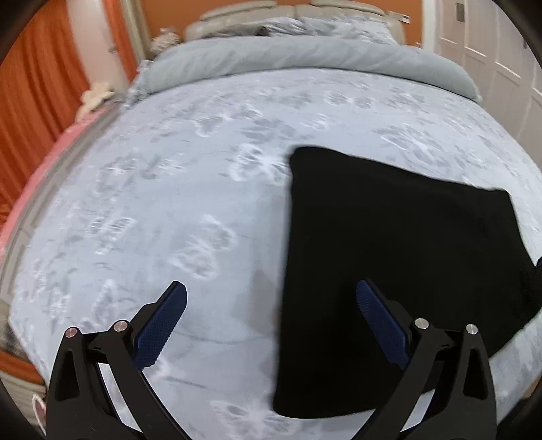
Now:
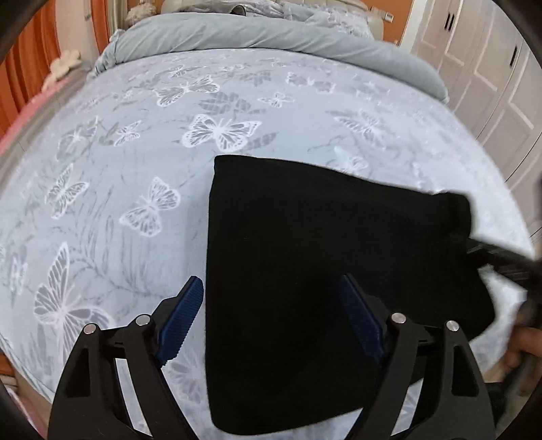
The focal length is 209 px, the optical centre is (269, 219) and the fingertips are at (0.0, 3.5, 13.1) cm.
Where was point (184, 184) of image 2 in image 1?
[237, 221]
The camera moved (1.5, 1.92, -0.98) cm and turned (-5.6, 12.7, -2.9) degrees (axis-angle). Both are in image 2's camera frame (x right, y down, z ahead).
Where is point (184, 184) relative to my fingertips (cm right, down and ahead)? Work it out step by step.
In image 1: (237, 221)
Lens distortion: too large to triangulate
Estimated depth ≈ 23.0 cm
Right of the camera ≈ -10.1 cm
Down from the camera ≈ -4.2 cm
Offset = (right, down, depth) - fingertips = (-10.1, -4.2, 23.0) - (0.0, 3.5, 13.1) = (-10.1, -7.7, 9.9) cm
Between the fingers? no
